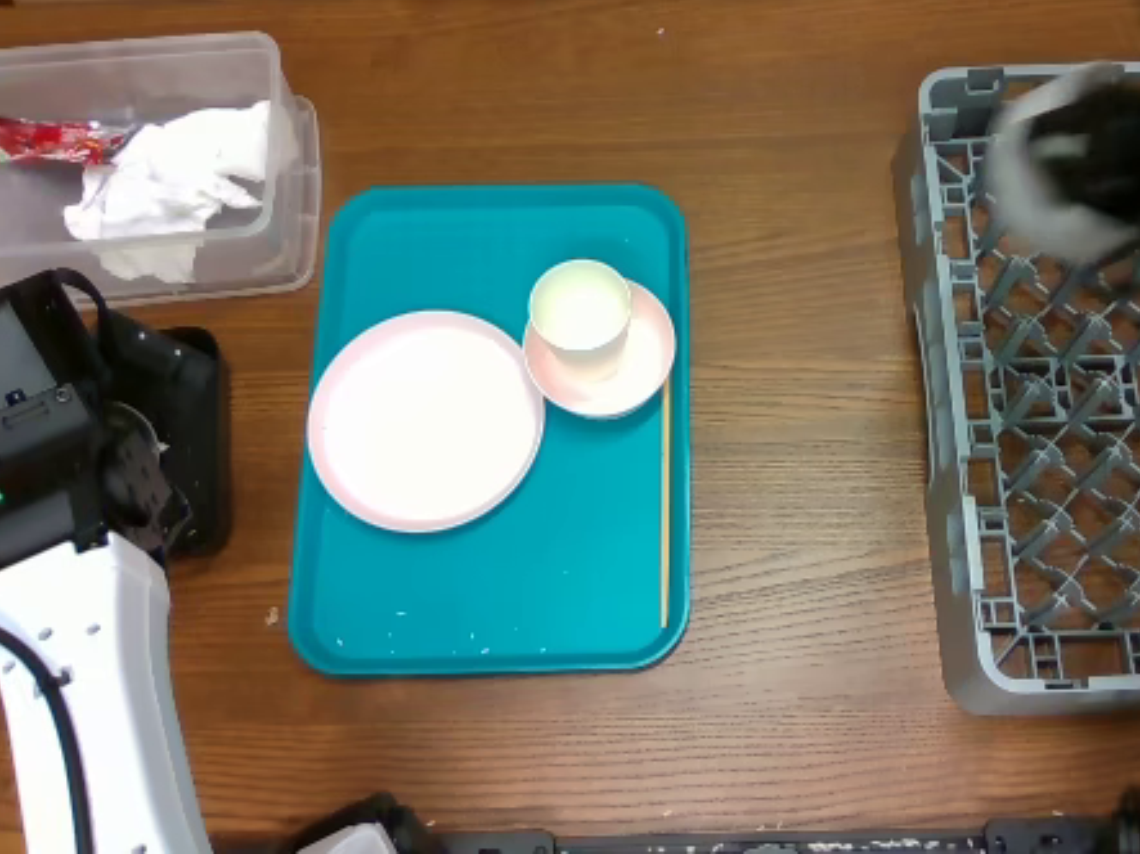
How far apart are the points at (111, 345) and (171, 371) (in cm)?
3.5
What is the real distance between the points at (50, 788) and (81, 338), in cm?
23.1
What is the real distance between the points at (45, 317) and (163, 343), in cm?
13.6
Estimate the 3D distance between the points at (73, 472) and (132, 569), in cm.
5.0
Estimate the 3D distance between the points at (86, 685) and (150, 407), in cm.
25.9
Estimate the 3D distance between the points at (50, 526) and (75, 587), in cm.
3.3
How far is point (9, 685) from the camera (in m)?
0.45
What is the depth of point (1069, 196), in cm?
58.2
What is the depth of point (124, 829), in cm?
41.7
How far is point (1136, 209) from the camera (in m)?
0.59
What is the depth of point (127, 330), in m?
0.69
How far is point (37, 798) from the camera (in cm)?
42.6
